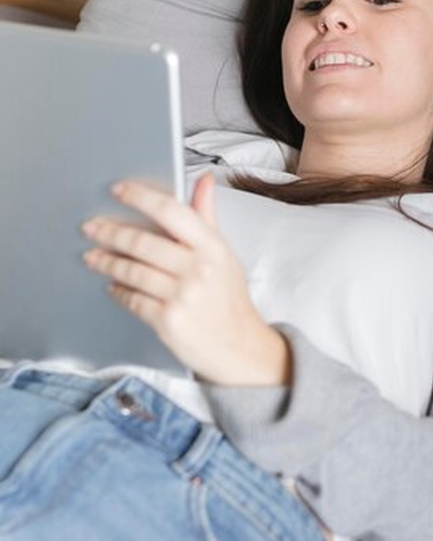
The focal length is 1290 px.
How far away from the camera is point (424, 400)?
1.12 m

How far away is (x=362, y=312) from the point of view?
1.08 m

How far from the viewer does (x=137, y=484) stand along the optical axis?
3.12 feet

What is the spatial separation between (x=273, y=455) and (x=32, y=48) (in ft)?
1.11

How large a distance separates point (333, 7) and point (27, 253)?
466mm

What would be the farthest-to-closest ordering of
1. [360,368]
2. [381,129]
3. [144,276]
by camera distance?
[381,129], [360,368], [144,276]

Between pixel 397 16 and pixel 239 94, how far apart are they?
1.00 ft

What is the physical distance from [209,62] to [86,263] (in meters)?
0.68

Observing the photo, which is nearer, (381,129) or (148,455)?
(148,455)

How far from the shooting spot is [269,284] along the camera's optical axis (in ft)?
3.63

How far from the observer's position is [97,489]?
944 mm

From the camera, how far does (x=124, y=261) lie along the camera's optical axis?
3.00 feet

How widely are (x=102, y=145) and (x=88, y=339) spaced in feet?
0.62

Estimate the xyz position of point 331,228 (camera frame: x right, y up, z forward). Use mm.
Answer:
(101, 37, 1133)

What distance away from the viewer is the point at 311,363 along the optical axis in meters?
0.93

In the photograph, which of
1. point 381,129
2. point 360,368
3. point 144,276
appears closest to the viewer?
point 144,276

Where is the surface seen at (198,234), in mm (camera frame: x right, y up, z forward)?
(-12, 24, 879)

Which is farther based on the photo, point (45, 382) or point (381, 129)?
point (381, 129)

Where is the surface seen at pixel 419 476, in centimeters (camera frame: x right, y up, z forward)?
(15, -15, 94)

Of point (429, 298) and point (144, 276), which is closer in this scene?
point (144, 276)

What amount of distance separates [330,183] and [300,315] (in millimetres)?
257

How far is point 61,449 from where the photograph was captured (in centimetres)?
95

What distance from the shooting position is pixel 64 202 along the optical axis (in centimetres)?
96
